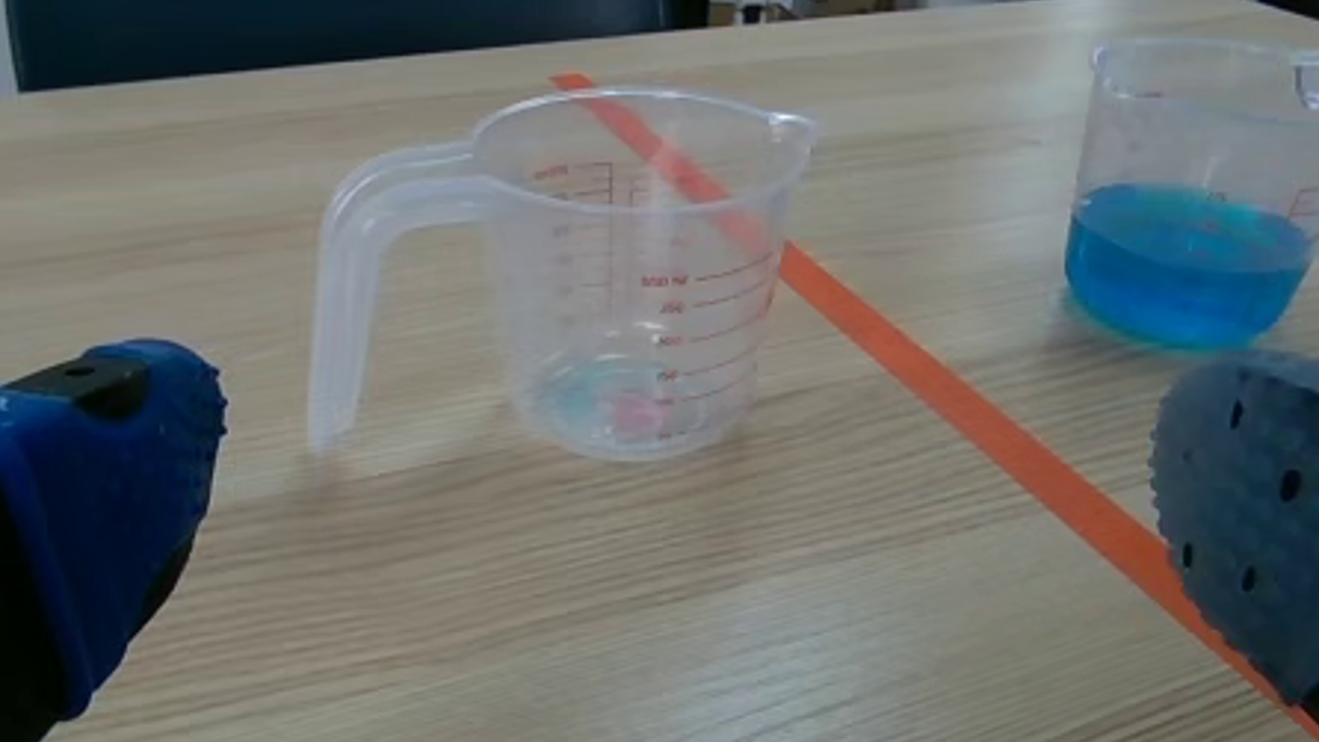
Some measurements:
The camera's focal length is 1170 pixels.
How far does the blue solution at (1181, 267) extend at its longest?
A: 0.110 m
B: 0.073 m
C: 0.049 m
B

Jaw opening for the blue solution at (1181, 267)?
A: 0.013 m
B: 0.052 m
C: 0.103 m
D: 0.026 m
B

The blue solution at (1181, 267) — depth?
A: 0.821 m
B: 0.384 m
B

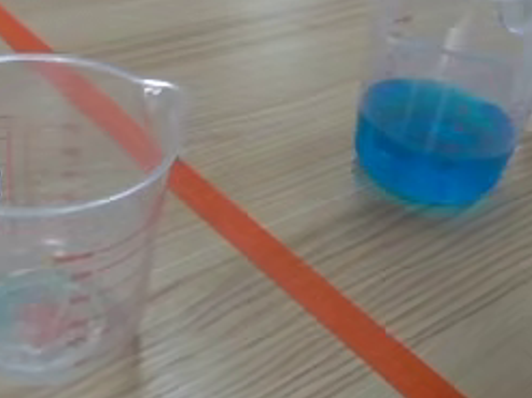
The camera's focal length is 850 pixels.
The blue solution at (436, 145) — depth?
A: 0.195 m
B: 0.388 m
B

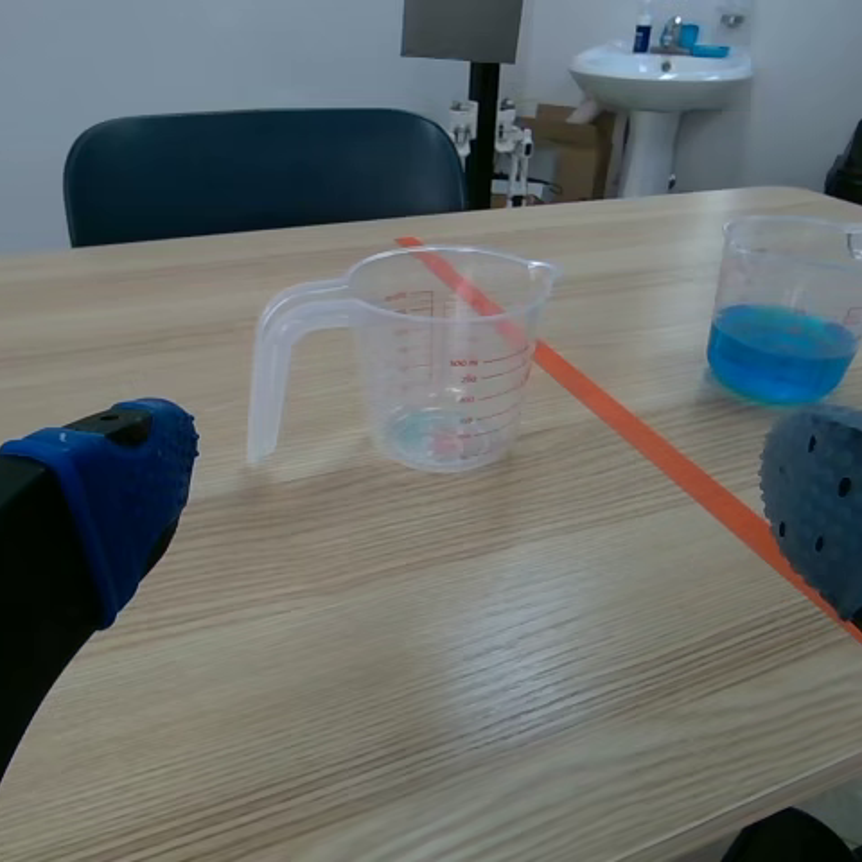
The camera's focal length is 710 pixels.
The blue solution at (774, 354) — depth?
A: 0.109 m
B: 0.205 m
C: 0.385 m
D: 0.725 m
C

